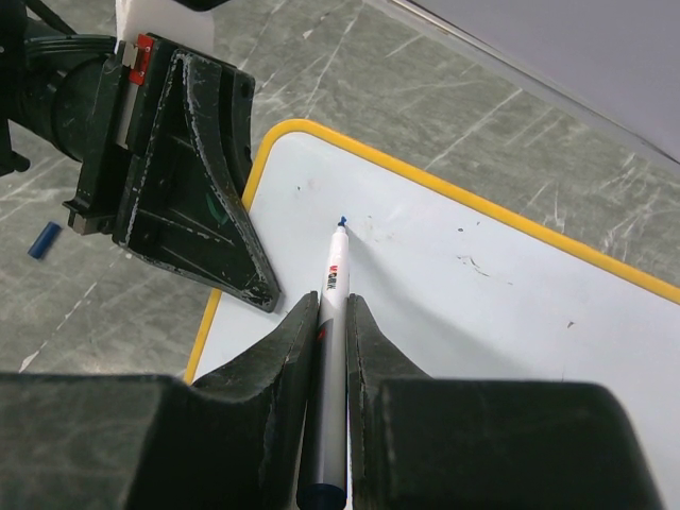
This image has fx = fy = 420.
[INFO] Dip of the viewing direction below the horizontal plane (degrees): 74°
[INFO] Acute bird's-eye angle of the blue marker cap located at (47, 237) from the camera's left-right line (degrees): 65°
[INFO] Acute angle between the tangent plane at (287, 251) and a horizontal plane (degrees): 32°
